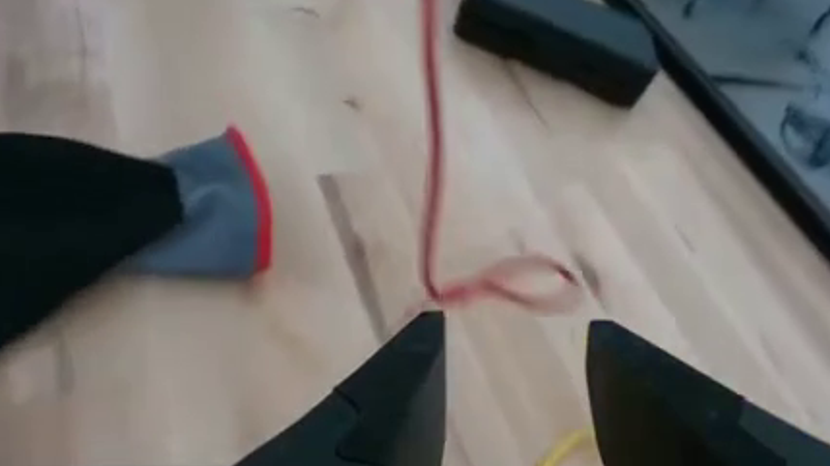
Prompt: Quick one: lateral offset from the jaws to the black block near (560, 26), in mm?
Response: Right: 61 mm

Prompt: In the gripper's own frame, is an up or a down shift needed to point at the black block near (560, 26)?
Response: Up

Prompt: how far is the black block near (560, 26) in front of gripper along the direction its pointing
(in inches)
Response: Approx. 15.4 in

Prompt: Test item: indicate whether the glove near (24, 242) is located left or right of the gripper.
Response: Left

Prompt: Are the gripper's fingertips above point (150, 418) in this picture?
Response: Yes

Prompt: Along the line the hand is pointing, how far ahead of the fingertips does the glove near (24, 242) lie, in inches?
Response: Approx. 4.8 in

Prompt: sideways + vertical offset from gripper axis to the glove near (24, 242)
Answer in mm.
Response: Left: 176 mm and down: 29 mm

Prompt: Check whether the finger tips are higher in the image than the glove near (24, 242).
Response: No

